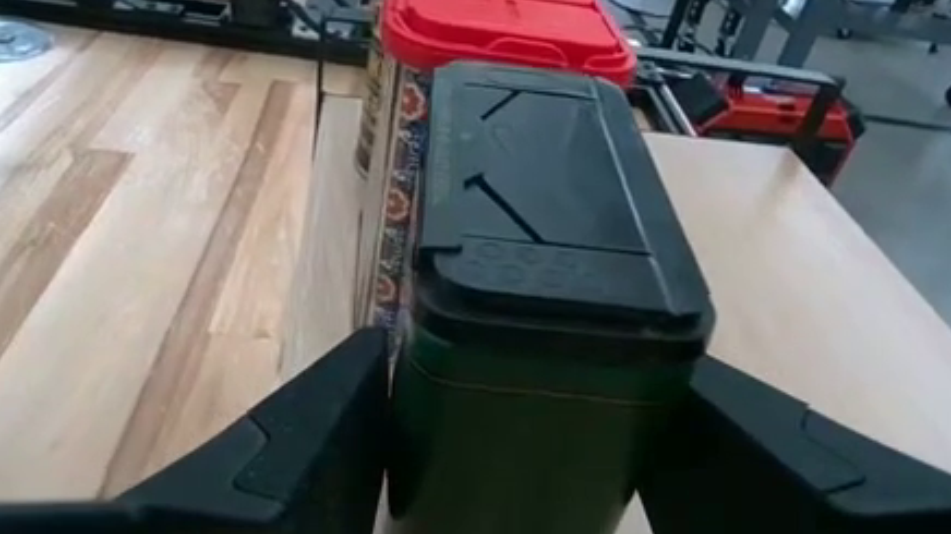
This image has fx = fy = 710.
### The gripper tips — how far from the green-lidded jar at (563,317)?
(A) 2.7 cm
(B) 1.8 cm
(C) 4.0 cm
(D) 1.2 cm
(C) 4.0 cm

